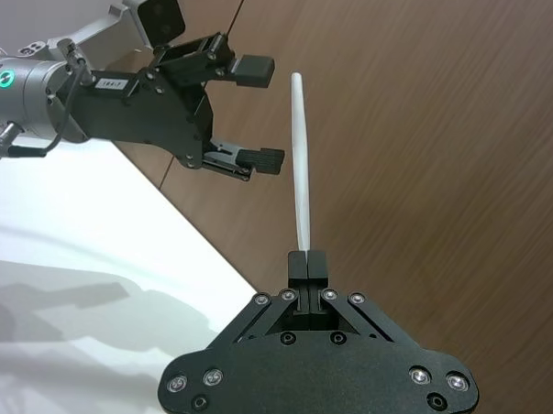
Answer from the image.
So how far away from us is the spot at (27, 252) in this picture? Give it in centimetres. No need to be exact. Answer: 45
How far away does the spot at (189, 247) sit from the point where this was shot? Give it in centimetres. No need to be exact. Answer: 63
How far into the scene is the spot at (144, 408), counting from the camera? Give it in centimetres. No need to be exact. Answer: 35
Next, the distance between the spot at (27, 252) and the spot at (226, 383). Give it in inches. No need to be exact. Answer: 18
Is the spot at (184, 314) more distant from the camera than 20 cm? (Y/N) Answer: Y.
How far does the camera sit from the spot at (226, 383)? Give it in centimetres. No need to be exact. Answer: 11
